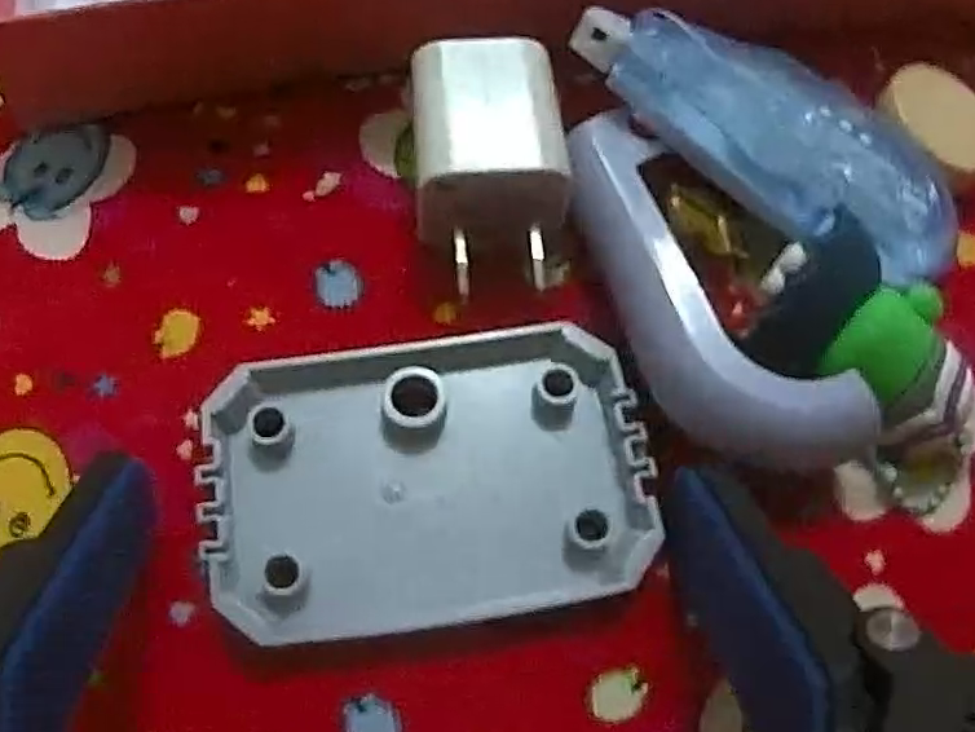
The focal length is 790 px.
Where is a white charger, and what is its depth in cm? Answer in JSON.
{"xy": [490, 136], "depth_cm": 12.6}
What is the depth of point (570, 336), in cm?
12.4
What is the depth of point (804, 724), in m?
0.06
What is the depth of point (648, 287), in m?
0.12
